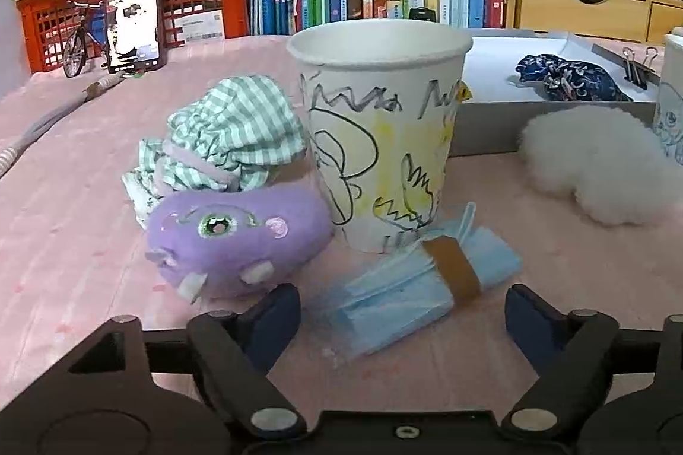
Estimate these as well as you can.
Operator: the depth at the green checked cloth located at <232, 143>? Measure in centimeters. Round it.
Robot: 19 cm
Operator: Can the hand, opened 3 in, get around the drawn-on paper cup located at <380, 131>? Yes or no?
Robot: yes
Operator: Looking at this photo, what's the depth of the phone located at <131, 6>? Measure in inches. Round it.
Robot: 17 in
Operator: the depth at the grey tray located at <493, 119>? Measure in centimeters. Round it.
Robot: 25 cm
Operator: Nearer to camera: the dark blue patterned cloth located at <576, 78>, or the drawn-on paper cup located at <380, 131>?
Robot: the drawn-on paper cup
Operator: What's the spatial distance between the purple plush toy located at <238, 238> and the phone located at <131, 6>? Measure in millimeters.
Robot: 459 mm
